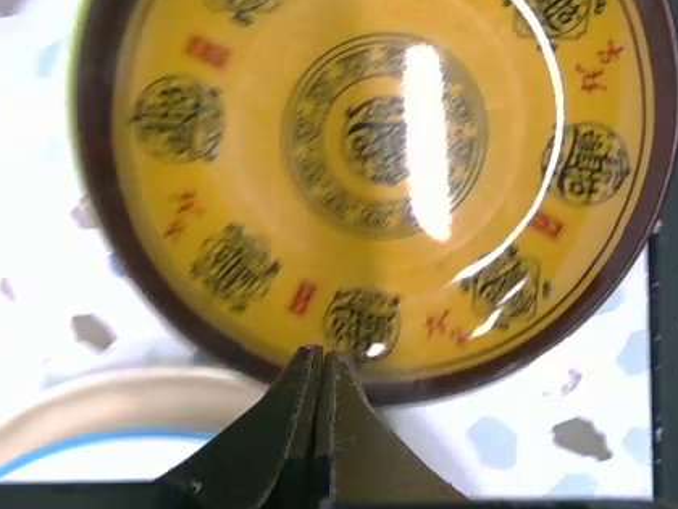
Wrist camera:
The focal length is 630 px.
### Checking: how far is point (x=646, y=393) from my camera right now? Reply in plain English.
19.3 cm.

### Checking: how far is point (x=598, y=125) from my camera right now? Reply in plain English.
15.7 cm.

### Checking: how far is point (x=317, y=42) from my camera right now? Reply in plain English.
16.5 cm.

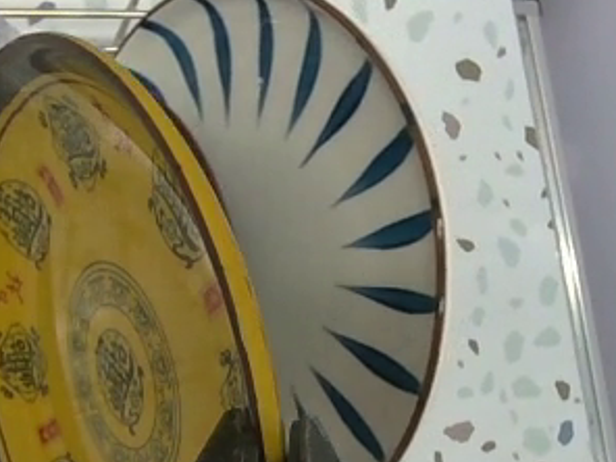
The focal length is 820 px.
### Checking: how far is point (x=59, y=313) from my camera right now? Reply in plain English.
20.5 cm.

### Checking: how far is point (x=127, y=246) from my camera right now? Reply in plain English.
17.4 cm.

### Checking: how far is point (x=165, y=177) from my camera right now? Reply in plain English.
15.4 cm.

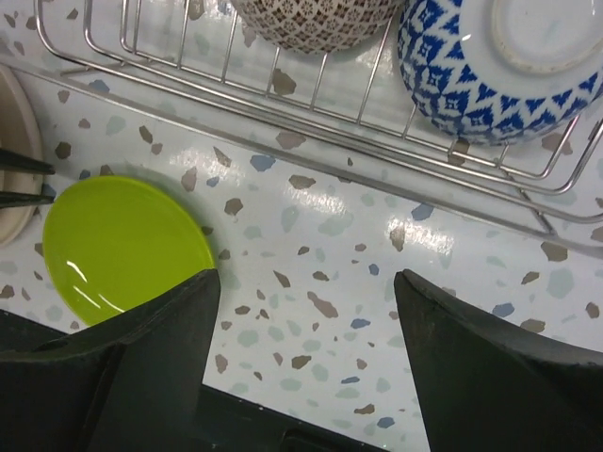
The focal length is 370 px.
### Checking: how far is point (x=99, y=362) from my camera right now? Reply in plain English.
6.6 cm.

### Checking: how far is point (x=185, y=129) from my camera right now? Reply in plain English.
27.3 cm.

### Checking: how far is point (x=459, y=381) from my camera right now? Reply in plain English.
8.7 cm.

